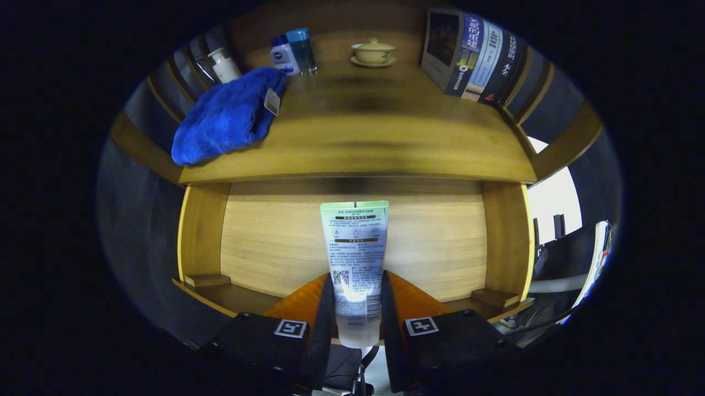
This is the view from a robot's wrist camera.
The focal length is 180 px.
Input: which of the blue folded towel near [226, 117] and the open wooden drawer near [264, 241] does the camera see from farther away
Answer in a sentence.
Output: The open wooden drawer is further away.
Input: Which one is more in the foreground, the spot at pixel [392, 292] or the spot at pixel [493, 179]? Tell me briefly.
Output: Going with the spot at pixel [392, 292].
Input: How far away from the viewer does the spot at pixel [222, 226] sit? Answer in a sentence.
Output: The depth is 0.260 m.
Input: How distant is the open wooden drawer near [264, 241] from the blue folded towel near [226, 117]? Tell me briefly.
Output: approx 0.215 m
Input: How far away does the spot at pixel [336, 144] sit from the point where this was shot? Tell me briefly.
Output: Roughly 0.195 m.
Input: The spot at pixel [392, 292] and the spot at pixel [455, 147]: distance? Answer in a sentence.
Output: It comes to 0.193 m.
Input: Find the depth of the spot at pixel [466, 97]. Tell me briefly.
Output: Roughly 0.217 m.
Input: From where this photo was taken, how far away is the spot at pixel [231, 137]? Tell me briefly.
Output: About 0.168 m from the camera.
